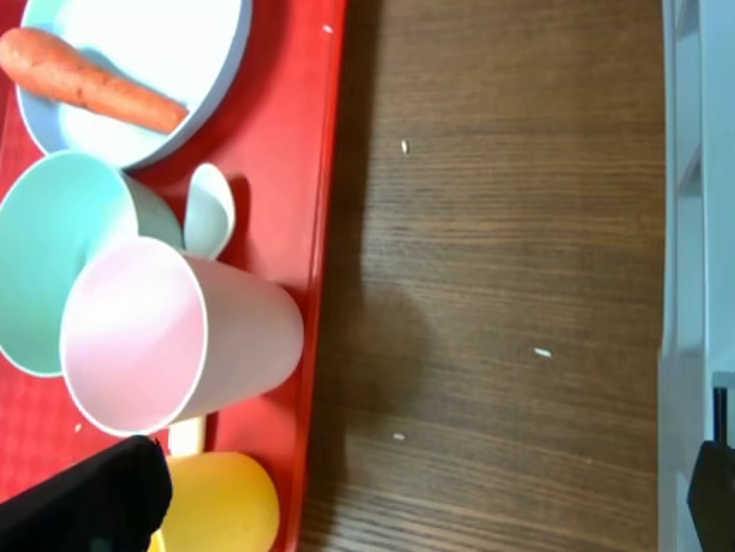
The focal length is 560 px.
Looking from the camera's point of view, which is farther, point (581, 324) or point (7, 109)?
point (7, 109)

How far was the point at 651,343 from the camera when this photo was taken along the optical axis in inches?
8.44

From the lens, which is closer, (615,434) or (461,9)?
(615,434)

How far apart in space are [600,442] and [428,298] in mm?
96

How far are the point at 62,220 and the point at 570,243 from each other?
28.7 centimetres

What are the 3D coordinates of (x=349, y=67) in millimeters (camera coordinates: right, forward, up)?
(-9, 293, 110)

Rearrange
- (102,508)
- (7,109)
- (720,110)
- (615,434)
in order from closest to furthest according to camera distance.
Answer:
(102,508) < (720,110) < (615,434) < (7,109)

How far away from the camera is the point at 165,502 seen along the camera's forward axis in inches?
3.98

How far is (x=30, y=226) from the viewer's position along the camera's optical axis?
336 millimetres

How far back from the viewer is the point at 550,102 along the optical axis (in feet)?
0.795

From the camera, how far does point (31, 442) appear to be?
14.53 inches

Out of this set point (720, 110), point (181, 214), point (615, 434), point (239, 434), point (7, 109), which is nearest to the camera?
point (720, 110)

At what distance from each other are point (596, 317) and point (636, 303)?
17mm

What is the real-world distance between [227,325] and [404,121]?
0.433 feet

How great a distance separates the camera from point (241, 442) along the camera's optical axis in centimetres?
29.5

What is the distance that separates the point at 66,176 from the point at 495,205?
239mm

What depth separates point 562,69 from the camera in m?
0.241

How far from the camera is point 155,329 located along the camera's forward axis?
262 mm

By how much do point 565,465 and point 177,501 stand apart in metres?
0.157

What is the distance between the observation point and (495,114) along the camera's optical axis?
254mm

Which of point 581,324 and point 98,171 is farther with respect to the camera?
point 98,171

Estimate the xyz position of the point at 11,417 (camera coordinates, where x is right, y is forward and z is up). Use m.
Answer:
(-0.227, 0.381, -0.090)

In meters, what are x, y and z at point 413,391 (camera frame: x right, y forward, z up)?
(0.022, 0.259, -0.053)
